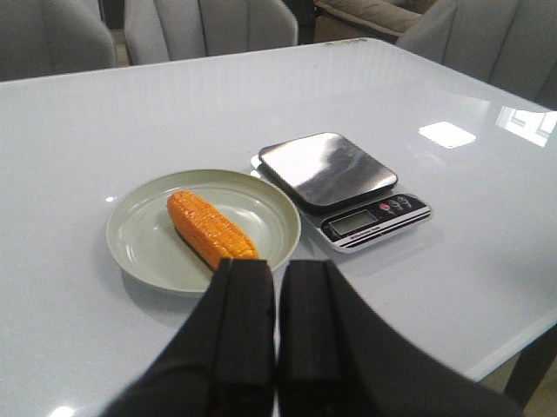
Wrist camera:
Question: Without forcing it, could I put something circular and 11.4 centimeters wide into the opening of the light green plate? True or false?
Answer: true

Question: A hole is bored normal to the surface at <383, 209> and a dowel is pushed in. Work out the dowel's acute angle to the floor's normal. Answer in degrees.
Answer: approx. 3 deg

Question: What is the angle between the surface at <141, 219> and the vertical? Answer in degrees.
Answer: approx. 72 deg

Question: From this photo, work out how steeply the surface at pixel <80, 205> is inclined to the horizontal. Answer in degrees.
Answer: approx. 0 deg

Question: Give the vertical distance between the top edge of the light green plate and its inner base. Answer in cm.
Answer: approx. 2.2 centimeters

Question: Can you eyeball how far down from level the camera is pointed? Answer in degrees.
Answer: approx. 38 deg

